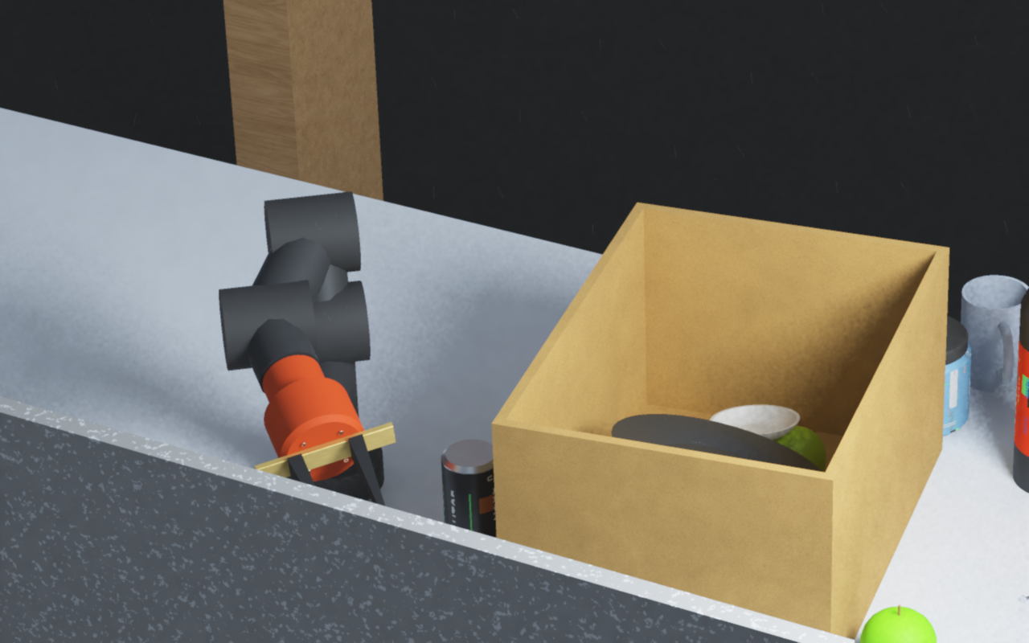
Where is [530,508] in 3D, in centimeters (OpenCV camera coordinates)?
(1.3, 16.1, 309.9)

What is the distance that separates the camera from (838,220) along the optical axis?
549.7cm

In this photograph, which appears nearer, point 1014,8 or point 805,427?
point 805,427

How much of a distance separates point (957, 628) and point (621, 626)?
1.746 feet

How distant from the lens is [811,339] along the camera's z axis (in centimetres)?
338.6

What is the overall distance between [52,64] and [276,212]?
9.331 feet

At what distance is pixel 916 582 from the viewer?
3.23 meters

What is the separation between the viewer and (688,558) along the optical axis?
3067 millimetres

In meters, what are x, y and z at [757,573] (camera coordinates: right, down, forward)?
(0.206, 0.213, 3.051)

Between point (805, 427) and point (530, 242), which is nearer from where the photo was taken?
point (805, 427)

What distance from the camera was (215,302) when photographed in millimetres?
3686

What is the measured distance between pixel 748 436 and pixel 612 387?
0.16 metres

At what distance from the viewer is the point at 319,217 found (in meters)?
3.26

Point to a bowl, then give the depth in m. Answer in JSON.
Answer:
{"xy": [760, 419], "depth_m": 3.349}

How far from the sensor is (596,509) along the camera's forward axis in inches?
121.04

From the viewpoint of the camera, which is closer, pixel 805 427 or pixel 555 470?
pixel 555 470

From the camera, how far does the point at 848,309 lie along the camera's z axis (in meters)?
3.35

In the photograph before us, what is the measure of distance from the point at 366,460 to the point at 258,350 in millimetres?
167
